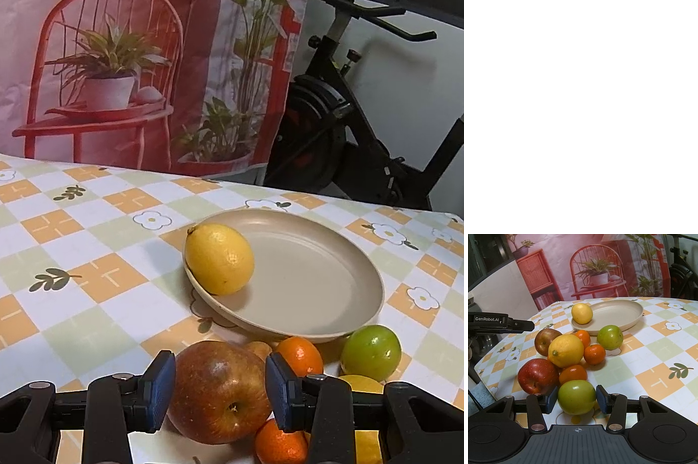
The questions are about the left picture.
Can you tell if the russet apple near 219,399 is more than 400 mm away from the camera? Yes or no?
No.

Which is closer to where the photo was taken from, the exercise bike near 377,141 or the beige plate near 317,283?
The beige plate.

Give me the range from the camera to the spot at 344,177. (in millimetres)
1416 mm.

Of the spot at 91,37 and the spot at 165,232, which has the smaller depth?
The spot at 165,232.

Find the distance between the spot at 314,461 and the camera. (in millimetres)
61 mm.

